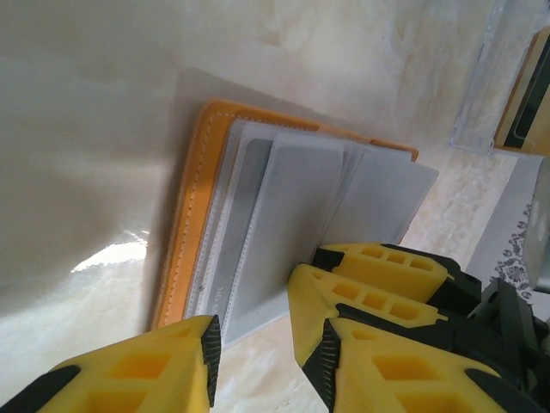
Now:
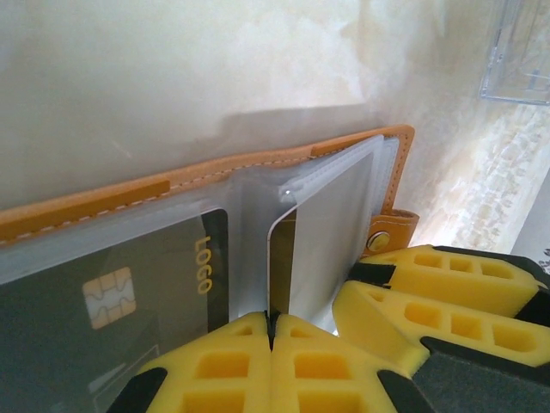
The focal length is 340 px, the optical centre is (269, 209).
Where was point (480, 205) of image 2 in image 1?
[439, 233]
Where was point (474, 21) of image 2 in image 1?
[451, 94]
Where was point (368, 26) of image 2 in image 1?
[404, 78]
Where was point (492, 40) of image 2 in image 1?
[459, 109]
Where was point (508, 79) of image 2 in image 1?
[465, 137]
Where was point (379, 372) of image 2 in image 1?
on the gripper
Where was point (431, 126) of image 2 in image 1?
[421, 152]
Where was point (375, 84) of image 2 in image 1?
[400, 112]
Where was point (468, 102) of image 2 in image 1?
[441, 146]
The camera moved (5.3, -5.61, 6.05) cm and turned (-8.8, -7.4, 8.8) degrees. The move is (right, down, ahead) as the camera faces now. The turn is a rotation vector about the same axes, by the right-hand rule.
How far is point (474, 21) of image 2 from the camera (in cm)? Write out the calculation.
Same point in image 1: (451, 94)
Lens distortion: small
Without the rotation = (451, 94) rotated by (8.8, 7.4, -8.8) degrees = (501, -16)
Parallax in y = -16 - 21 = -37 px
Pixels from centre = -16 - 209 = -225 px
Depth = (focal length * move down - pixels from centre * move ahead) / parallax = (340 * (-5.61) - (-225) * 6.05) / (-37) = (-1907.4 - (-1361.25)) / (-37) = -546.15 / (-37) = 14.8 cm
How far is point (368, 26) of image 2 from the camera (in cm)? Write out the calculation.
Same point in image 1: (404, 78)
Lens distortion: small
Without the rotation = (404, 78) rotated by (8.8, 7.4, -8.8) degrees = (442, -23)
Parallax in x = 442 - 368 = 74 px
Pixels from centre = 442 - 269 = 173 px
Depth = (focal length * move right - pixels from centre * move ahead) / parallax = (340 * 5.3 - 173 * 6.05) / 74 = (1802 - 1046.65) / 74 = 755.35 / 74 = 10.2 cm
